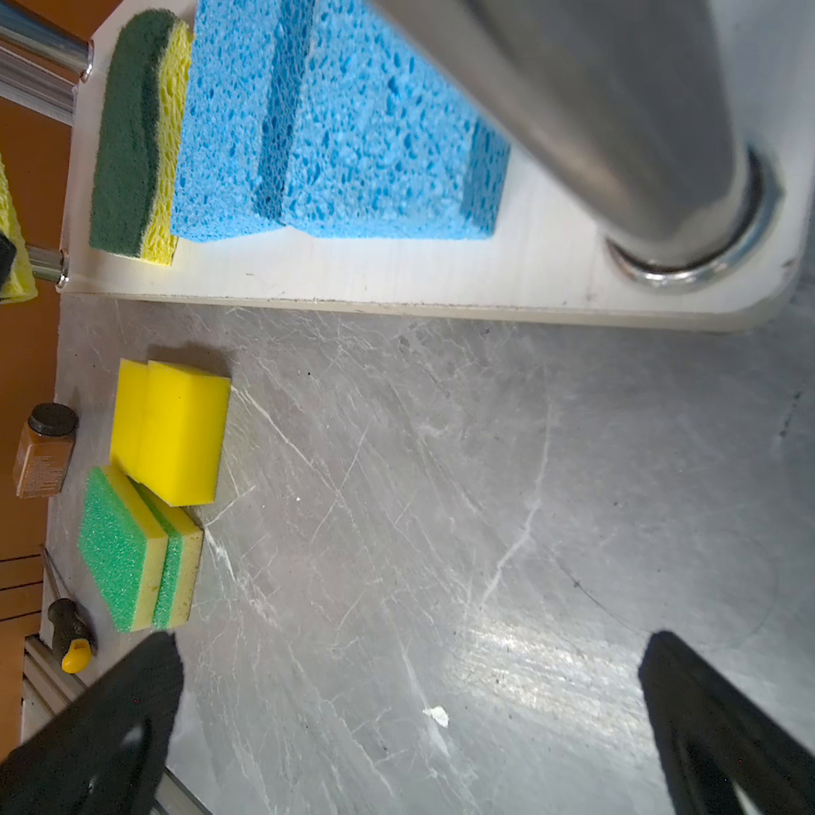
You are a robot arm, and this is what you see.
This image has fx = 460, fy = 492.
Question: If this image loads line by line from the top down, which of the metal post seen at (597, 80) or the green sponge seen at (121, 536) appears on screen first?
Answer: the metal post

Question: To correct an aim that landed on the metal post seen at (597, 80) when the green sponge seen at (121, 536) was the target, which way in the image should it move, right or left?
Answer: left

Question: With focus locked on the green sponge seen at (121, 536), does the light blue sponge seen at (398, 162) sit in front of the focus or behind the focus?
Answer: in front of the focus

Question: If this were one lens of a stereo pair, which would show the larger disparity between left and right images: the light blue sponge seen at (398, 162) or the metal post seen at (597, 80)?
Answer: the metal post

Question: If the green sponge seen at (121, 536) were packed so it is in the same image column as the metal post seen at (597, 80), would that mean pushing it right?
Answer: yes

